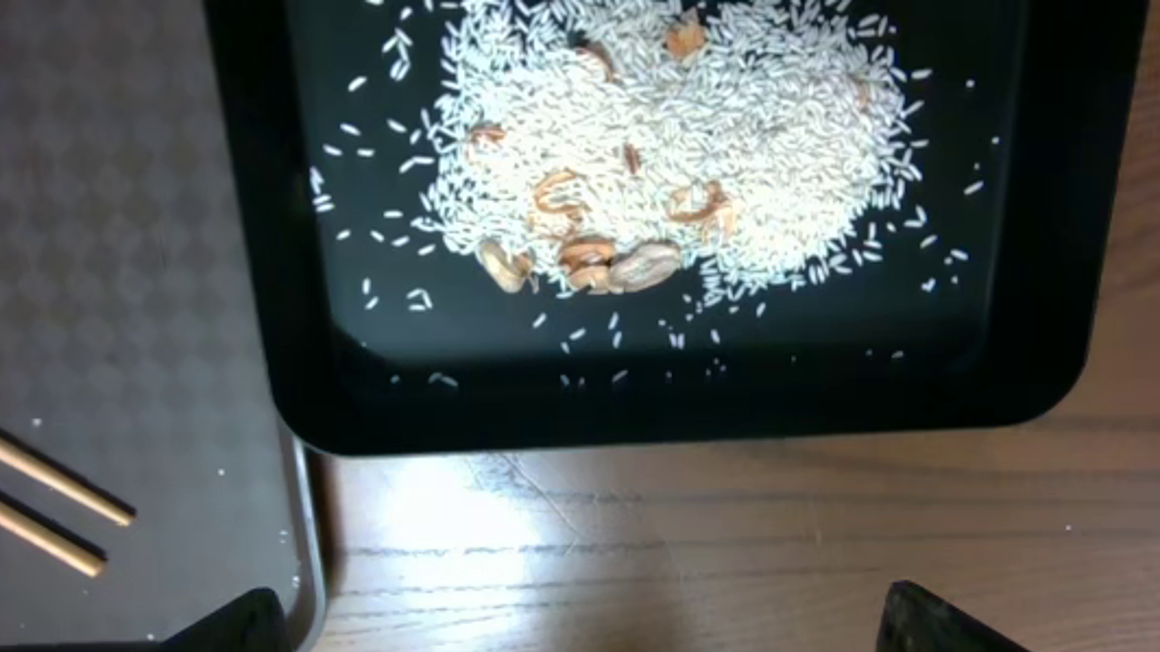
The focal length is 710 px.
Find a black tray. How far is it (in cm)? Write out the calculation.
Position in the image: (1058, 328)
Endpoints: (245, 227), (1106, 227)
Apparent span = 1106 - 245 = 861 px
True span ~ 27.9 cm
Distance = focal length * true span / apparent span = 710 * 27.9 / 861 = 23.0 cm
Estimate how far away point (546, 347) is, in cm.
27.0
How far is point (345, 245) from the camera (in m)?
0.258
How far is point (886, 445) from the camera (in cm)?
28.5
